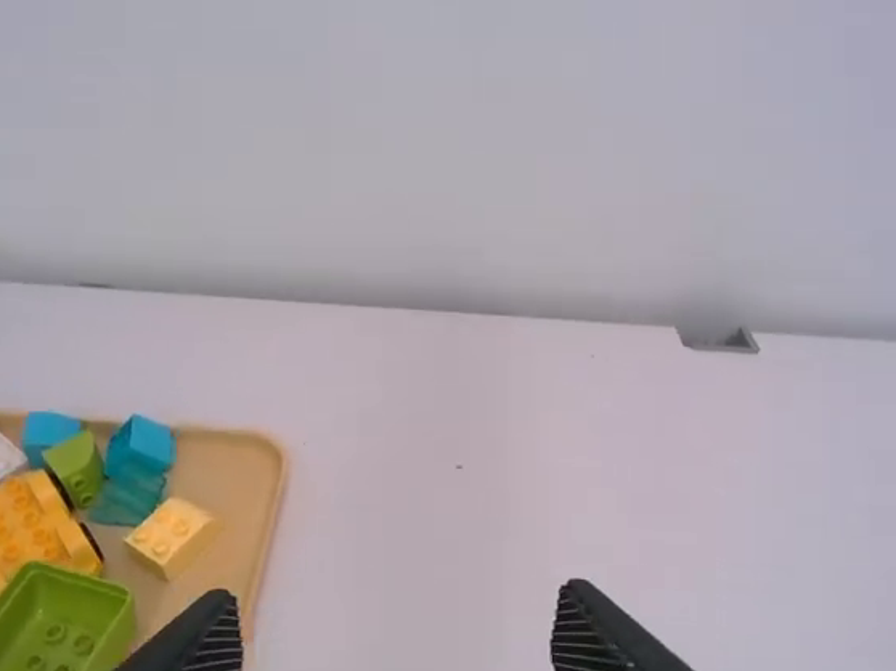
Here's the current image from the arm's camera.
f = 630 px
Operator: From the camera's point of view, which way should the gripper move to get away from the teal block @ (124, 493), left or right? Format: JSON
Robot: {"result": "right"}
Operator: Suppose the image is mirrored so that its top and bottom trade places. Is the teal block @ (124, 493) then on the right or left side? Format: JSON
Robot: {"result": "left"}
